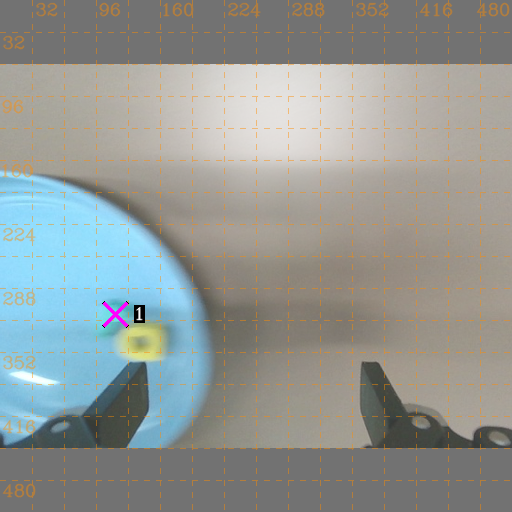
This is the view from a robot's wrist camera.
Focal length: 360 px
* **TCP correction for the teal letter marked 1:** 8.8 centimeters to the left, then 0.9 centimeters up.
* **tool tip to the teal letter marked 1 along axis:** 5.3 centimeters.
